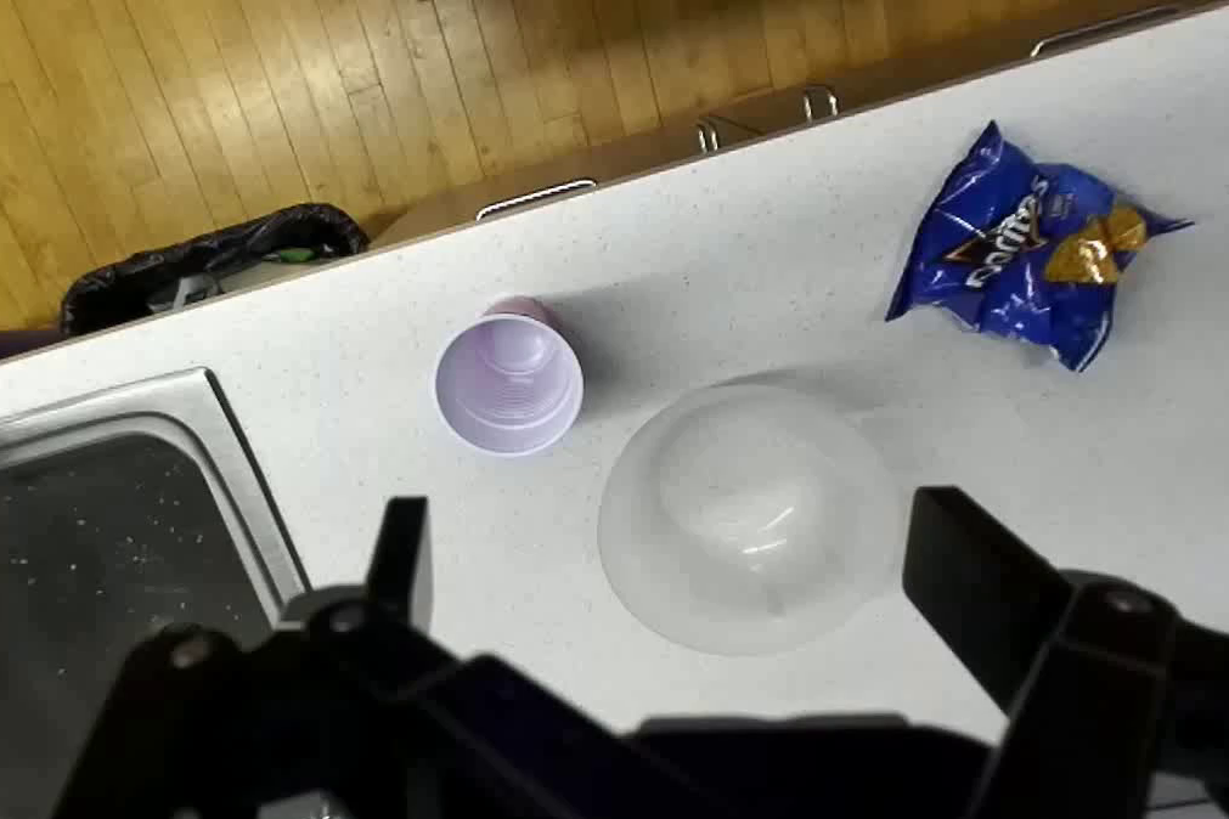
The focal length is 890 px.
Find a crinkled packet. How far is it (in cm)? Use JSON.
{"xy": [1032, 238], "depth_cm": 56.2}
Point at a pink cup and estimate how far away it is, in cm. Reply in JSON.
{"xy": [508, 368], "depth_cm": 59.0}
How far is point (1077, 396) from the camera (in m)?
0.635
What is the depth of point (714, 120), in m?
1.330
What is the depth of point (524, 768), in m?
0.081
